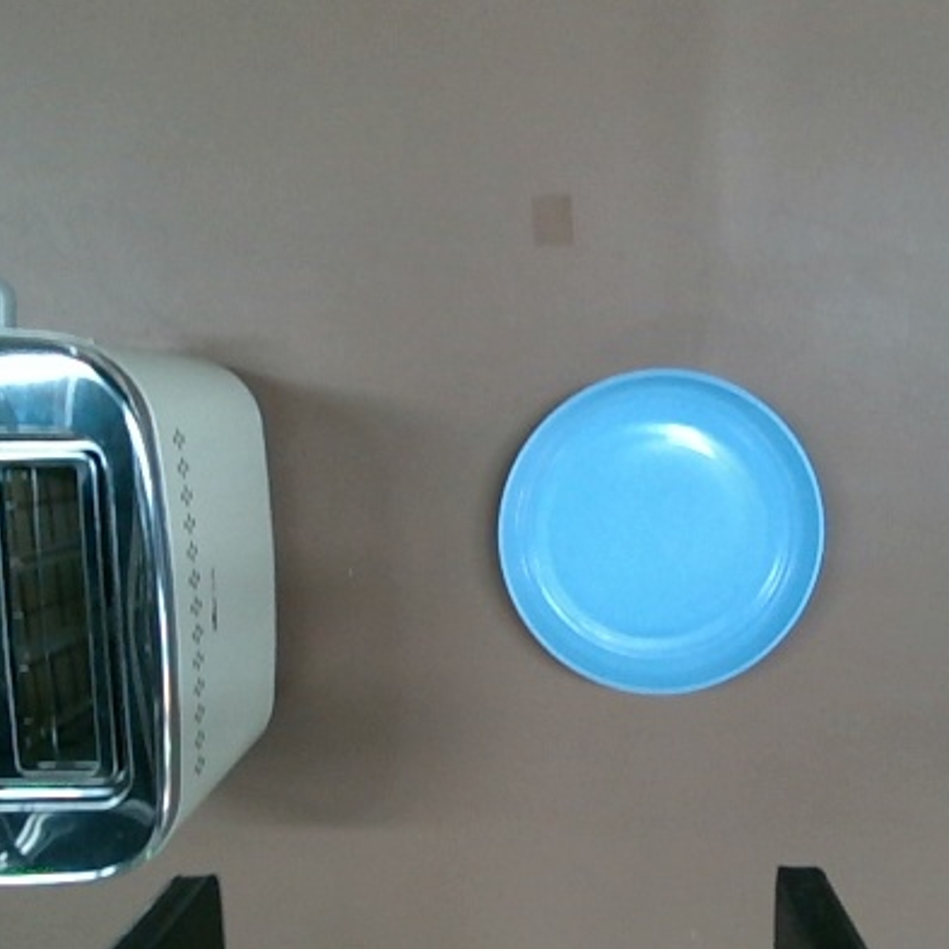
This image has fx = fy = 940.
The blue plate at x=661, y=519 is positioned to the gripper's right.
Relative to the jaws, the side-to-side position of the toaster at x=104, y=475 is 188 mm left.
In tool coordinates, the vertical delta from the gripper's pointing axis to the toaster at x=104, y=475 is 69 mm up.
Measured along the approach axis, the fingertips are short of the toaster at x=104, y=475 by 242 mm.
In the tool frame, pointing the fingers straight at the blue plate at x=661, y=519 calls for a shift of 70 mm right and 38 mm up.
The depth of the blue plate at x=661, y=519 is 584 mm.
